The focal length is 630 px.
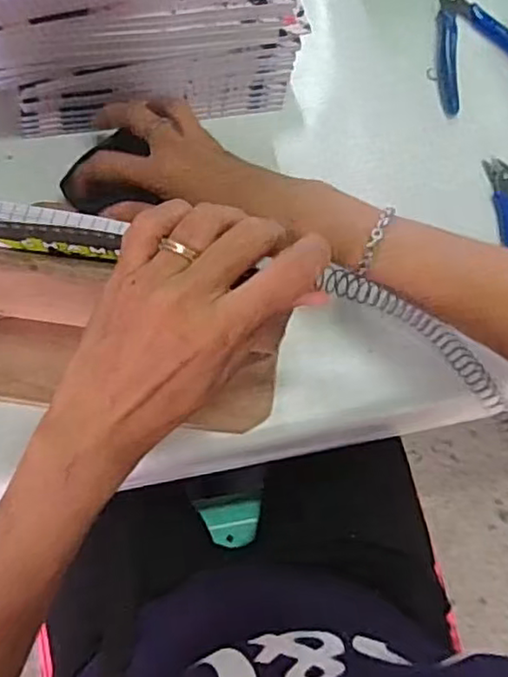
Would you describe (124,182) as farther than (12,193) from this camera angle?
No

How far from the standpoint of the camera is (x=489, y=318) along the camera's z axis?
1.130ft

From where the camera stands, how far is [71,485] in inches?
11.24

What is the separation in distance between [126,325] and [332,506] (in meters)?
0.380

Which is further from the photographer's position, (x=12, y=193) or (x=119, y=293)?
(x=12, y=193)

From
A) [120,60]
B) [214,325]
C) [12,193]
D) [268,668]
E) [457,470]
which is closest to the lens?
[214,325]

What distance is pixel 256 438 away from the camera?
422mm

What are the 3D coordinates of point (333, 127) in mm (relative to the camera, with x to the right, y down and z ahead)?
(60, -165, 475)

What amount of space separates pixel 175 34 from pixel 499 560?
1.096 metres

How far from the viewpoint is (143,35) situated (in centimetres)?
37.3

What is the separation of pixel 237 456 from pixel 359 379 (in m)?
0.096

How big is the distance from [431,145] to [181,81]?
195 millimetres

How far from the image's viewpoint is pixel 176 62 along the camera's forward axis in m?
0.415

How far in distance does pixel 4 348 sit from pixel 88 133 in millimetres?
168

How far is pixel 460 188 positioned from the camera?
464mm

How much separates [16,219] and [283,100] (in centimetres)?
26.3

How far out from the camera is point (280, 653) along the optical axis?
0.373 metres

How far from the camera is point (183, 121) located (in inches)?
15.92

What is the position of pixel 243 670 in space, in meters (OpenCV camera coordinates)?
(-0.008, 0.175, 0.360)

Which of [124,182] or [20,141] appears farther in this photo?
[20,141]

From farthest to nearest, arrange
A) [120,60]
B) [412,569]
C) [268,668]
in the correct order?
[412,569]
[120,60]
[268,668]

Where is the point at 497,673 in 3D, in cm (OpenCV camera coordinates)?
(10.6, 14.6, 31.0)

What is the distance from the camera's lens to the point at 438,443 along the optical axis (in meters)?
1.220
